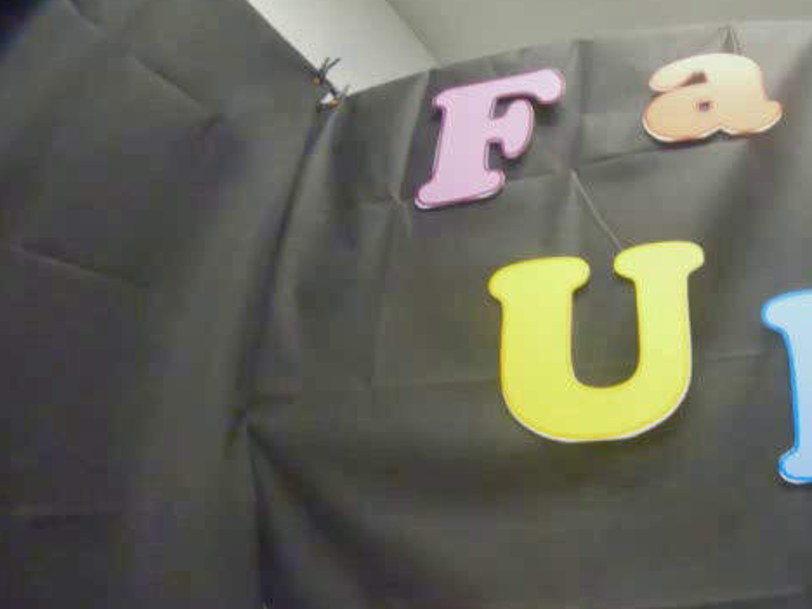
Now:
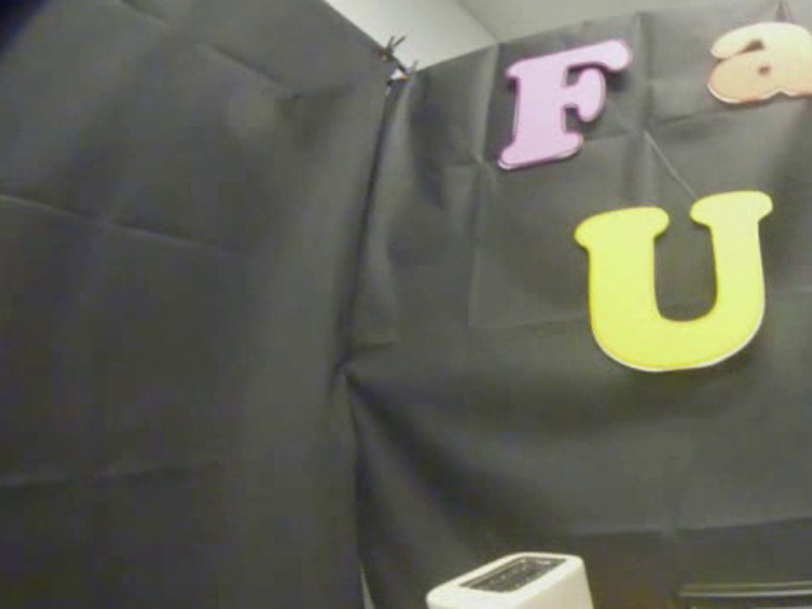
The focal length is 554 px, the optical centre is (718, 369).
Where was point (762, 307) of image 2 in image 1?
[690, 372]
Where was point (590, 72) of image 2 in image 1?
[520, 103]
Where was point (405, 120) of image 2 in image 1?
[327, 149]
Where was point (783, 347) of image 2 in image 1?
[713, 417]
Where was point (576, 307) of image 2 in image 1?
[487, 367]
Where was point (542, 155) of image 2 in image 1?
[460, 194]
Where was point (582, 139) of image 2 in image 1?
[504, 178]
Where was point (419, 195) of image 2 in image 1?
[333, 231]
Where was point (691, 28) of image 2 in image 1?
[630, 58]
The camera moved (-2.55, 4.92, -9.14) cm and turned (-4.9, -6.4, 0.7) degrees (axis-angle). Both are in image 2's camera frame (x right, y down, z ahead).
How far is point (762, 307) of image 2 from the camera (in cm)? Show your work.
Same point in image 1: (690, 372)
Lens distortion: too large to triangulate
Estimated depth: about 91.9 cm
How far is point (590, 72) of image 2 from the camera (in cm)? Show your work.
Same point in image 1: (520, 103)
Lens distortion: too large to triangulate
Estimated depth: about 111.8 cm
